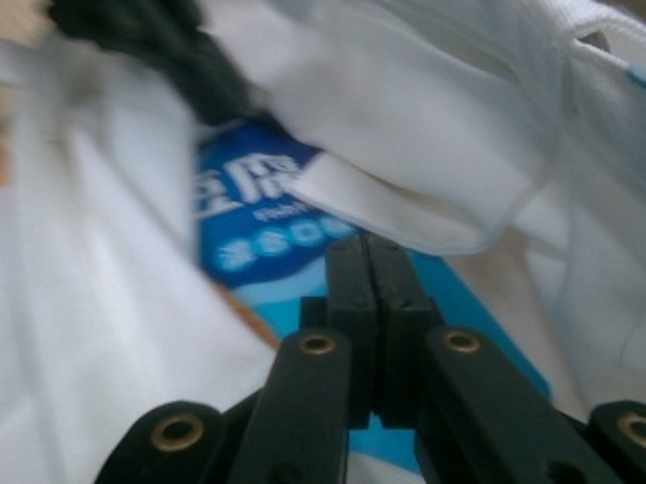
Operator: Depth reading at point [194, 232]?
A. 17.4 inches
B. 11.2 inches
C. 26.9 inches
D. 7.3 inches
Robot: D. 7.3 inches
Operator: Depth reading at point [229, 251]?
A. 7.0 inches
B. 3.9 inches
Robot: A. 7.0 inches
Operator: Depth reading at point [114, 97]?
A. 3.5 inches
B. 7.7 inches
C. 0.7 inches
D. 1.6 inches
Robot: B. 7.7 inches
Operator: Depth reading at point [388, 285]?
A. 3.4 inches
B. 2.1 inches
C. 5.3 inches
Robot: A. 3.4 inches
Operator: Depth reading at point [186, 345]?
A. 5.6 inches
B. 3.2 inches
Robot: A. 5.6 inches
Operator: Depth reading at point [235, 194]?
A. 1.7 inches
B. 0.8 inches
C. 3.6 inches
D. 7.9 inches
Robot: D. 7.9 inches
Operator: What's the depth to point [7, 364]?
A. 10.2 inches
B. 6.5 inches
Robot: B. 6.5 inches
